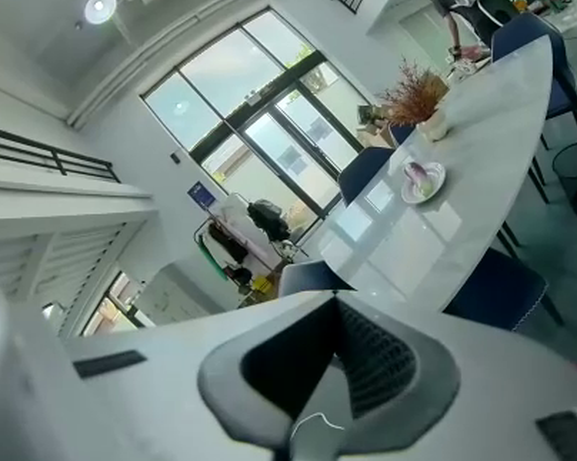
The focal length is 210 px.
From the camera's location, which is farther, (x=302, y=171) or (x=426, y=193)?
(x=302, y=171)

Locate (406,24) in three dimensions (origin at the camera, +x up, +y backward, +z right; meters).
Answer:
(5.034, -3.279, 2.665)

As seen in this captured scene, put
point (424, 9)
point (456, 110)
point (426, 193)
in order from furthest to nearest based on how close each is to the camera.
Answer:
point (424, 9) → point (456, 110) → point (426, 193)

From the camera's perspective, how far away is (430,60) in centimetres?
344.2

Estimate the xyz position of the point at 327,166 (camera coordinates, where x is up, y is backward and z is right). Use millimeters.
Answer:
(1263, -4074, 750)

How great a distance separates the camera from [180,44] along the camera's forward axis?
3313 millimetres

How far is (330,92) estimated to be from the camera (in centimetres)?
392.0

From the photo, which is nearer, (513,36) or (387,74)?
(513,36)

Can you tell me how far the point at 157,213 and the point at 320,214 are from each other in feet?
9.880

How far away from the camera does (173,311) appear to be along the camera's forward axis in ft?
11.652

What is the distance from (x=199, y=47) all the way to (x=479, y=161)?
5.508 metres

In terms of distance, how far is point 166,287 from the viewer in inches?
138.50

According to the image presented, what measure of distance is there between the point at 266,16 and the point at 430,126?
5.609 meters

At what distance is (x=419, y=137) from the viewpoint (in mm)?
738

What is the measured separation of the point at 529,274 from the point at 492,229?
1.112ft

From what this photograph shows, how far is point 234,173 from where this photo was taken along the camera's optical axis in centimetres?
404.8

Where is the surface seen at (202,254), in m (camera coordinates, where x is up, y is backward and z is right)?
(-0.450, -3.918, -1.536)

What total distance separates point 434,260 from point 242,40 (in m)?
5.479

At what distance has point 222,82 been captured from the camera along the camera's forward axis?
377.8 cm

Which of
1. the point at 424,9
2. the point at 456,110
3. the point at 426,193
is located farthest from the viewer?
the point at 424,9

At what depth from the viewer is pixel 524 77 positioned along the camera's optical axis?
284 mm

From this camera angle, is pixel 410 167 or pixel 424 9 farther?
pixel 424 9

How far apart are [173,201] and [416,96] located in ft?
13.482
